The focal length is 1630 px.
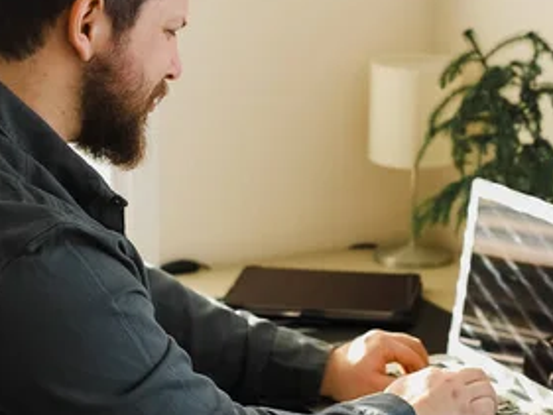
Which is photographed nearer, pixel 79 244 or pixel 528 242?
pixel 79 244

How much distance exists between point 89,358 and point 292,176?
4.18ft

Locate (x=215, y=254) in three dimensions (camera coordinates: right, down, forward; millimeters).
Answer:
(-100, 77, 2687)

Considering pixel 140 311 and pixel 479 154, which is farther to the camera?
pixel 479 154

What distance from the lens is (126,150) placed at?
176cm

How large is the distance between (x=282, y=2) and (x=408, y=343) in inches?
33.0

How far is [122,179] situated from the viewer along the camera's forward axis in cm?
256

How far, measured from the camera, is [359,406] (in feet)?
5.76

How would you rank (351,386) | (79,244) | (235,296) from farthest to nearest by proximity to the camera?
(235,296) > (351,386) > (79,244)

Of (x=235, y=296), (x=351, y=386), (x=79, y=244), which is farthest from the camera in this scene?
(x=235, y=296)

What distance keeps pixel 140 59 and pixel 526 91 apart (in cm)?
85

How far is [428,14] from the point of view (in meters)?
2.78

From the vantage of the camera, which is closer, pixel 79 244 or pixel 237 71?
pixel 79 244

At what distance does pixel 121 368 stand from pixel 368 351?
0.54 m

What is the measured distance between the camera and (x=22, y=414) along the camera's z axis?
59.8 inches

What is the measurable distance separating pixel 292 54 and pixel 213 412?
1209mm

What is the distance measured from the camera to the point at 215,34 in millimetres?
2613

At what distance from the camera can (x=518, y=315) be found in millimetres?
1989

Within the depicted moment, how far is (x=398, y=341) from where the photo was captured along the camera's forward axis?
6.54 feet

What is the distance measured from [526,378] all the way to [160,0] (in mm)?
659

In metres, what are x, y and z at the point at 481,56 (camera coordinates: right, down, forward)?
(0.31, -0.23, 2.44)

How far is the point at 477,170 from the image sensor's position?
2.39 m

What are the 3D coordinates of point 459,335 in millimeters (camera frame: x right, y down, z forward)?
(235, 165, 2098)
